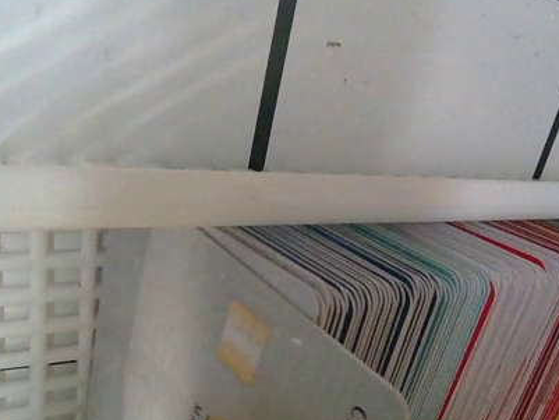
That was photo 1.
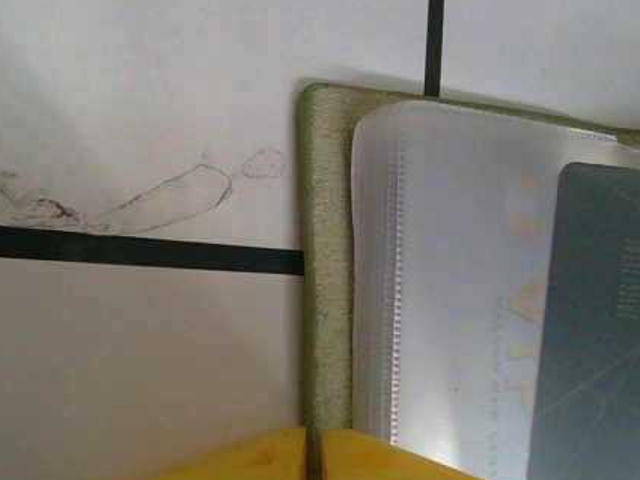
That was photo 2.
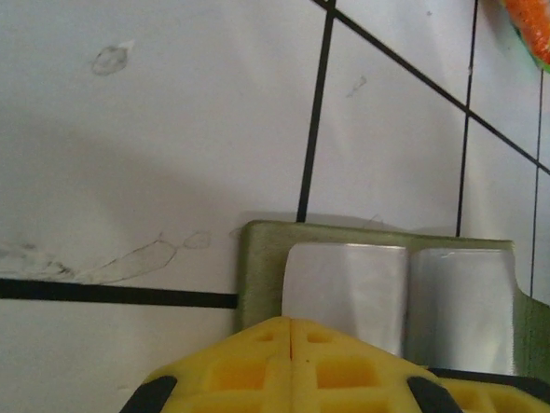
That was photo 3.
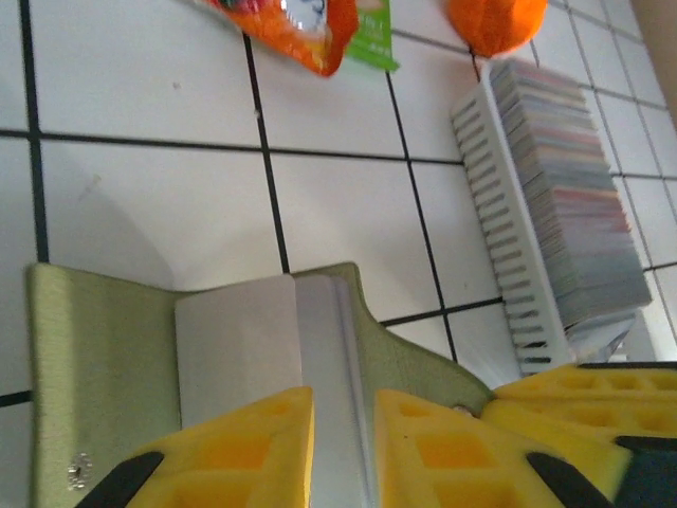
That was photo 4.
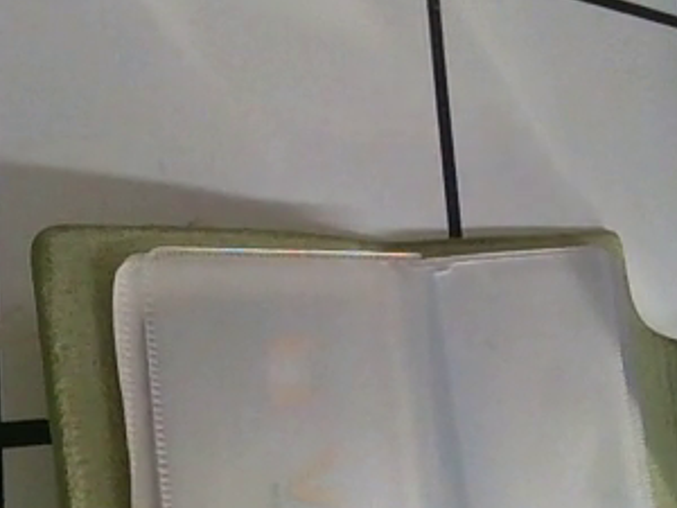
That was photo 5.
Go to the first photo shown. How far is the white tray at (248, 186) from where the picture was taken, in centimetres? 7.8 centimeters
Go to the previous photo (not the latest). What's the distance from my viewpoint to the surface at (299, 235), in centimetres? 21.6 centimeters
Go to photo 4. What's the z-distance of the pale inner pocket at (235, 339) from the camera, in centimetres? 15.5 centimeters
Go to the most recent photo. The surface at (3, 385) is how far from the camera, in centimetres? 13.5 centimeters
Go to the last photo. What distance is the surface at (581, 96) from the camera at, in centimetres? 22.8 centimeters
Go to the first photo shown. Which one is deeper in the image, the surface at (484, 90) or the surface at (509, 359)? the surface at (484, 90)
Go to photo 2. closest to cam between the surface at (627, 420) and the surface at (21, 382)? the surface at (21, 382)
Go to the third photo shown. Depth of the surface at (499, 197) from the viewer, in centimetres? 20.4 centimeters
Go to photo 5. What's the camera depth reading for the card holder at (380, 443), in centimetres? 15.9 centimeters
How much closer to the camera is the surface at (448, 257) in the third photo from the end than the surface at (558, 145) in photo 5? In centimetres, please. 7.6 centimeters
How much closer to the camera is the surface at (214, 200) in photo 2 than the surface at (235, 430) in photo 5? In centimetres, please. 5.4 centimeters
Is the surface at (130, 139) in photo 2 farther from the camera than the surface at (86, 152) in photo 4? no
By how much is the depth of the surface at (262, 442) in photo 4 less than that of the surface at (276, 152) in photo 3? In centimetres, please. 4.0 centimeters
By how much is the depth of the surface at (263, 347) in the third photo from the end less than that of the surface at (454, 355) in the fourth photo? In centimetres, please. 17.6 centimeters
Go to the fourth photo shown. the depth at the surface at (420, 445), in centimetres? 6.9 centimeters
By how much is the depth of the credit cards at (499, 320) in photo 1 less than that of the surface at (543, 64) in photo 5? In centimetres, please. 12.8 centimeters
